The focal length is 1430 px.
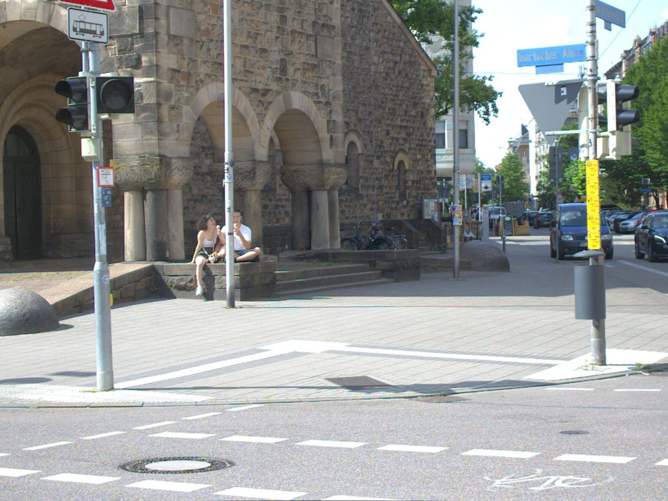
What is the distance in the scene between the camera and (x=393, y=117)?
48.6 metres

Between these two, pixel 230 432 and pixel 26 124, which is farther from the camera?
pixel 26 124

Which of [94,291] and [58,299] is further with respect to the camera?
[94,291]

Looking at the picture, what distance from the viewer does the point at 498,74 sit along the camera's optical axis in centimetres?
7534

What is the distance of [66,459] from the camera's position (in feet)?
32.7

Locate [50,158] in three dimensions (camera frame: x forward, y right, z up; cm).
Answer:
(3205, -637, 207)

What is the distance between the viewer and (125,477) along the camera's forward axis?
9194mm

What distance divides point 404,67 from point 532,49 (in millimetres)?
35484

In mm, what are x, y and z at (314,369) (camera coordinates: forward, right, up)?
(15772, -214, -1298)

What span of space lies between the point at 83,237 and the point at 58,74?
3.71 m

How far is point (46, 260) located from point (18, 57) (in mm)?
4304

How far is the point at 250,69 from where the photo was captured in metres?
27.5

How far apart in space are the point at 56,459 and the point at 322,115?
2060 cm

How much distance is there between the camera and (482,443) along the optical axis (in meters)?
10.5

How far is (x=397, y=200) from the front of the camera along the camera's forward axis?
1923 inches

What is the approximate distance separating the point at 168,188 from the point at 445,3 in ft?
164

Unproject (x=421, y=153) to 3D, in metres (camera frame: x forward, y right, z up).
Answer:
(52.90, 3.22, 3.54)

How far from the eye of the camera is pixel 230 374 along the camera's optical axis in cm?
1533

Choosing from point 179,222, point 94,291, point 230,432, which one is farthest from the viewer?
point 179,222

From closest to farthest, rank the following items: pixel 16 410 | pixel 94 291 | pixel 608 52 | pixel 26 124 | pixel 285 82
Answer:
pixel 16 410
pixel 608 52
pixel 94 291
pixel 285 82
pixel 26 124

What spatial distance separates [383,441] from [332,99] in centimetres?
2020

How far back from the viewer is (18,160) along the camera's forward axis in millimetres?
30287

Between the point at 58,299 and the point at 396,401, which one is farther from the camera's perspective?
the point at 58,299
